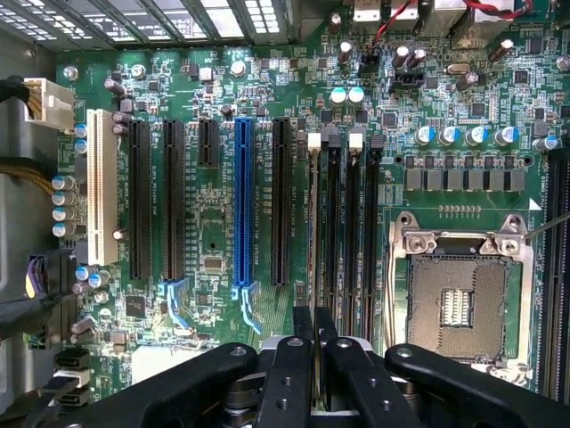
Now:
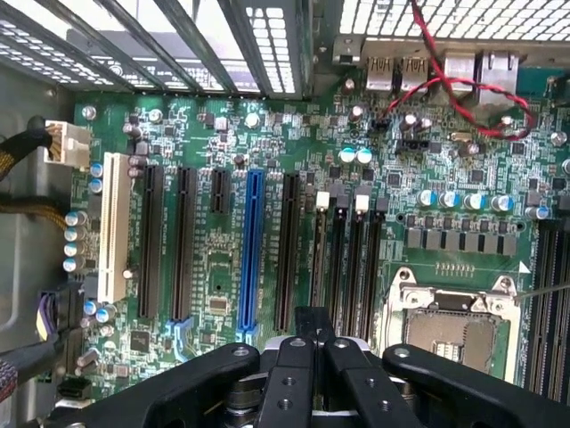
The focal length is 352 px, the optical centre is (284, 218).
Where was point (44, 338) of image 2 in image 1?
[30, 296]
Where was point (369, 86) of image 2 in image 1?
[356, 19]
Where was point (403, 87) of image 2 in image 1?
[393, 16]
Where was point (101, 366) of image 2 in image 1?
[97, 334]
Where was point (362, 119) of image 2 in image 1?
[353, 59]
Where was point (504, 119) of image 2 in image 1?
[504, 44]
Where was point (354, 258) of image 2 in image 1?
[352, 205]
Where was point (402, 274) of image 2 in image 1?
[403, 219]
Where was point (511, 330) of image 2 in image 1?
[524, 272]
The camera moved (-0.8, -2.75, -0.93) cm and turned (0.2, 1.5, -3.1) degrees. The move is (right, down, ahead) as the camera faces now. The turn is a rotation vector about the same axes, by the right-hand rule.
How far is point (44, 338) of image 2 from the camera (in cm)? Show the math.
Match in image 1: (30, 296)
Lens distortion: small
With the camera's turn undone = (30, 296) rotated by (-0.2, -1.5, 3.1) degrees = (12, 284)
Shift in y = 284 - 338 = -54 px
Pixels from centre = 284 - 218 = 66 px
Depth = (focal length × move down - pixels from centre × move ahead) / shift = (352 × (-2.75) - 66 × (-0.93)) / (-54) = (-968 - (-61.38)) / (-54) = -906.62 / (-54) = 16.8 cm
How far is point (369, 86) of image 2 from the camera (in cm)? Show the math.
Match in image 1: (356, 19)
Lens distortion: small
With the camera's turn undone = (356, 19) rotated by (-0.2, -1.5, 3.1) degrees = (357, 26)
Shift in y = 26 - 86 = -60 px
Pixels from centre = 26 - 218 = -192 px
Depth = (focal length × move down - pixels from centre × move ahead) / shift = (352 × (-2.75) - (-192) × (-0.93)) / (-60) = (-968 - 178.56) / (-60) = -1146.56 / (-60) = 19.1 cm
